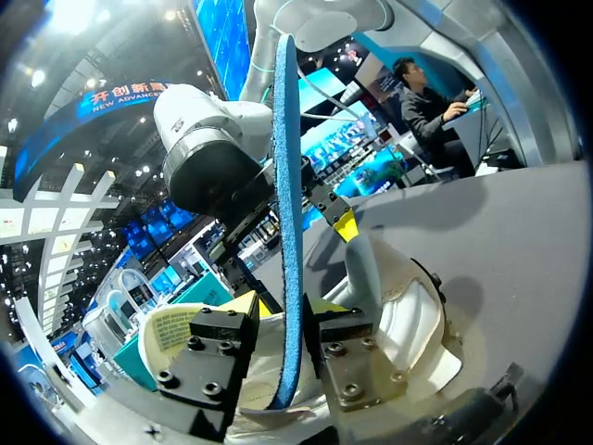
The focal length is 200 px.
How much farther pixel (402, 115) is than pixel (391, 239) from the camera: 74.7 centimeters.
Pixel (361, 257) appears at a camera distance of 10.2 centimeters.
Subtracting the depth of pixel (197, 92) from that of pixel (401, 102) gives 80.1 centimeters.
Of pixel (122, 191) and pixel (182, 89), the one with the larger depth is pixel (122, 191).
